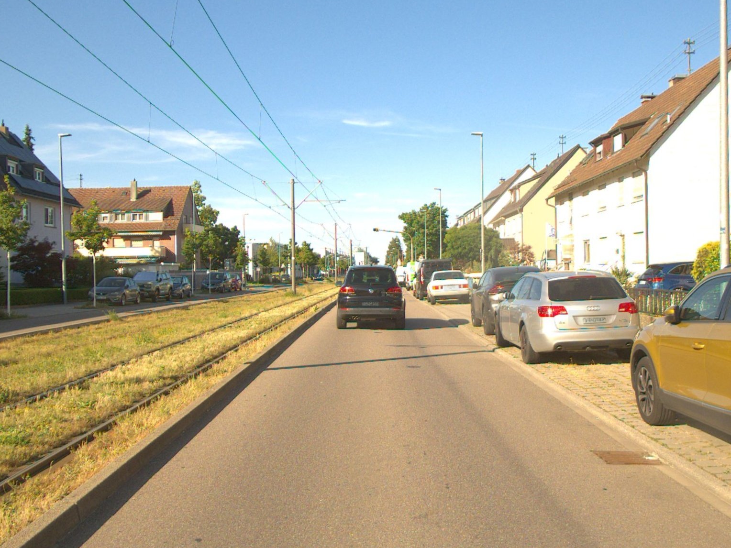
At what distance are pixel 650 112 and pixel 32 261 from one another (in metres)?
35.9

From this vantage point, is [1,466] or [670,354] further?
[670,354]

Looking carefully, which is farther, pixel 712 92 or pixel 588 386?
pixel 712 92

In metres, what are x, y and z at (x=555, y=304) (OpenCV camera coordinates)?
(2.95, 0.46, 11.98)

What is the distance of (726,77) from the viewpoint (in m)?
12.9

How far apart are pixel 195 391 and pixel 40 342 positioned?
10516mm

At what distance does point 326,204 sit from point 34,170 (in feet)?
69.6

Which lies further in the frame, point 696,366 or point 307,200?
point 307,200

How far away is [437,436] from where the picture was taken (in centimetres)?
728

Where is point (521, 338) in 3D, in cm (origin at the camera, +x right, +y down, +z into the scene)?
(268, 106, 1326)

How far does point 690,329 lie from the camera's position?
262 inches

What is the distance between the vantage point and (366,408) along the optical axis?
28.7ft

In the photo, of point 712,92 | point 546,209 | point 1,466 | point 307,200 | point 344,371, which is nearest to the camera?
point 1,466

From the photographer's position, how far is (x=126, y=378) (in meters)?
11.1

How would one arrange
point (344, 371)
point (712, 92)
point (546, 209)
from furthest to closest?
point (546, 209), point (712, 92), point (344, 371)

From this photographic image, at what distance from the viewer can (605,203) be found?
1592 inches

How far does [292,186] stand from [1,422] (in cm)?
4201

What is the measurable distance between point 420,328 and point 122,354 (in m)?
8.30

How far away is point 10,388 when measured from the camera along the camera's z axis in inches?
411

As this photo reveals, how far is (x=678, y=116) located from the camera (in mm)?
33247

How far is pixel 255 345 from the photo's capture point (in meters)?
15.6

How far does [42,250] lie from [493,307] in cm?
3519

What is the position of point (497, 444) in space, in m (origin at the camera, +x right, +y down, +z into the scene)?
(1.19, 1.47, 6.95)
